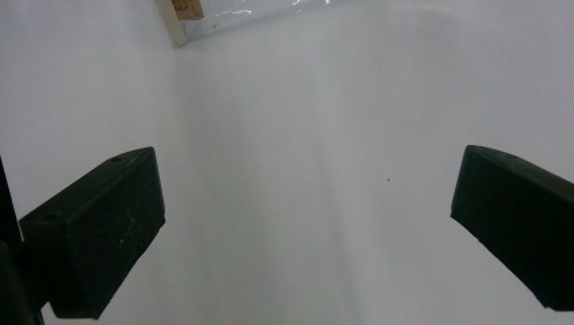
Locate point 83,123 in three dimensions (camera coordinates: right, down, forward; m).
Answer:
(-0.164, -0.031, 0.236)

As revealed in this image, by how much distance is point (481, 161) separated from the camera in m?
0.080

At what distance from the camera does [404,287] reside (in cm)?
22.6

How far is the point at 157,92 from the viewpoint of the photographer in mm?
236

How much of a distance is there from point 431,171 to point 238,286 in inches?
6.88

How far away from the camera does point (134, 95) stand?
0.775ft

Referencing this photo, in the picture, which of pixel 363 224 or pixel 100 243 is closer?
pixel 100 243

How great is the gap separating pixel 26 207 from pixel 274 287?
0.687ft

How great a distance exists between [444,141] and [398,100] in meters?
0.048

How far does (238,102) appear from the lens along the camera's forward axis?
0.234 m

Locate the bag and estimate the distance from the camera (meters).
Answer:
[179,20], 0.204 meters

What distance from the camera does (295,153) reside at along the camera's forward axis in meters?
0.231

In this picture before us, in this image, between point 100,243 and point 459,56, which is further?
point 459,56

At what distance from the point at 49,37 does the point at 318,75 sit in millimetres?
222

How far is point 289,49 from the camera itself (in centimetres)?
23.3

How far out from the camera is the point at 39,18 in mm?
239

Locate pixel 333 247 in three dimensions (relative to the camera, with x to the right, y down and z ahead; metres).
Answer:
(0.037, 0.066, 0.229)
